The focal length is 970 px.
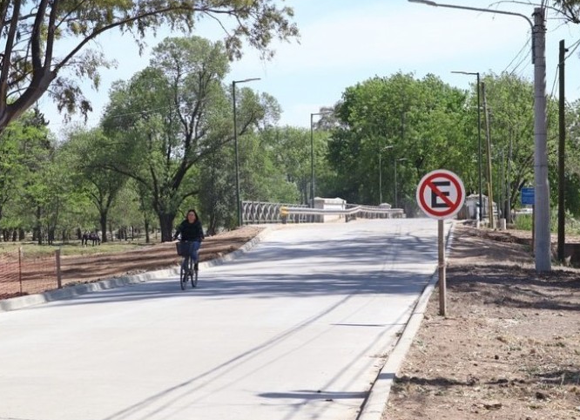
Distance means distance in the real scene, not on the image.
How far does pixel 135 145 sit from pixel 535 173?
166 feet

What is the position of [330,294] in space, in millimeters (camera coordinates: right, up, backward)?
(830, -1722, -19939)

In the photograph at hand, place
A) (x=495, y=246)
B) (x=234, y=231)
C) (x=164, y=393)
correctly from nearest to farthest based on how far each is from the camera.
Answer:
1. (x=164, y=393)
2. (x=495, y=246)
3. (x=234, y=231)

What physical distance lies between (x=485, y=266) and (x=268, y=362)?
54.3ft

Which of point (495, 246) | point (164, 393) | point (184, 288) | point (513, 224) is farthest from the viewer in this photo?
point (513, 224)

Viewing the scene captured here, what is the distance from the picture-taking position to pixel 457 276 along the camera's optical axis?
22938mm

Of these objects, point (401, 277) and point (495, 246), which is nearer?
point (401, 277)

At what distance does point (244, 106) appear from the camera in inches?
2805

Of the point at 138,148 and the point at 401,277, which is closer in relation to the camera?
the point at 401,277

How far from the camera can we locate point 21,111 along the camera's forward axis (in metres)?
31.4

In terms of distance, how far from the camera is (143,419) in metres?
8.00

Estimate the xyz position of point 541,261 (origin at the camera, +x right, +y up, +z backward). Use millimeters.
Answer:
(6337, -1307, -24473)

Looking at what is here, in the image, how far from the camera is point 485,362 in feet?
34.6

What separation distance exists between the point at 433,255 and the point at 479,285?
11390 mm

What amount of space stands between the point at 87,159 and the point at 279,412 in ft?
223

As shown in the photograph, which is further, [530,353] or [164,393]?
[530,353]

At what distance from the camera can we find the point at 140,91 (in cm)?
7194

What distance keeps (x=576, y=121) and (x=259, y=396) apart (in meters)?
73.9

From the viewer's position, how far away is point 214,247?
121ft

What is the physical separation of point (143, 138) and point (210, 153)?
5267 millimetres

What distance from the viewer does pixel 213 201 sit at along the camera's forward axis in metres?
77.2

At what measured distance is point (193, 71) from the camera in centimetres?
7145

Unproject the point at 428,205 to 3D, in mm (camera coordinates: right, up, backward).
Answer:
(2126, 74, -14949)
